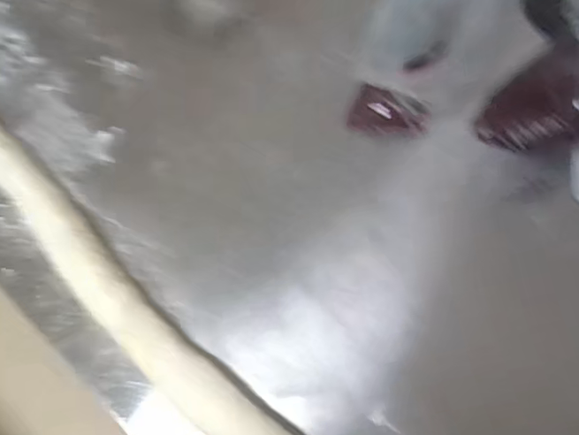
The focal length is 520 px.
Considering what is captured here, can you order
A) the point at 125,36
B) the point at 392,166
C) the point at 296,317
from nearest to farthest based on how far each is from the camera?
the point at 296,317 → the point at 392,166 → the point at 125,36

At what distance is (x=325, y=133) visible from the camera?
72.7 centimetres

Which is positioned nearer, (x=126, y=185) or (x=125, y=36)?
(x=126, y=185)

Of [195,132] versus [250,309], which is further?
[195,132]

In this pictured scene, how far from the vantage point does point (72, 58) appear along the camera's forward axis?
747 millimetres

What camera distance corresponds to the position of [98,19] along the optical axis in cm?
80.2

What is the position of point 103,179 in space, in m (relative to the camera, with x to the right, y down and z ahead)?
(-0.245, -0.051, 0.685)

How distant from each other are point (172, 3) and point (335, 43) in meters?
0.29

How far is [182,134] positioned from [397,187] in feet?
1.02

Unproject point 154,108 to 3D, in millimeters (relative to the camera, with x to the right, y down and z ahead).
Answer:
(-195, -158, 747)

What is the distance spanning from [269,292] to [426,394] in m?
0.22

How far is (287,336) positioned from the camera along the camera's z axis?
0.63 metres

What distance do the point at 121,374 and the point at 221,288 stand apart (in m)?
0.15

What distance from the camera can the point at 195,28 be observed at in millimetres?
829

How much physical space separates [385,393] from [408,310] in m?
0.10

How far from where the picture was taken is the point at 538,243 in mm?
751

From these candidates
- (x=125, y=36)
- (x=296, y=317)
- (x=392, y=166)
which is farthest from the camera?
(x=125, y=36)

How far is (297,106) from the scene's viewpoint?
74.6 cm

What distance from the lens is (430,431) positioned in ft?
1.93

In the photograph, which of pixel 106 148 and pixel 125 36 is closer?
pixel 106 148

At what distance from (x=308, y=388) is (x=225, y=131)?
37.1 cm

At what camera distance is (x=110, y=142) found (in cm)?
69.5

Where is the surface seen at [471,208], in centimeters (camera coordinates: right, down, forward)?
(26.5, -1.4, 76.4)
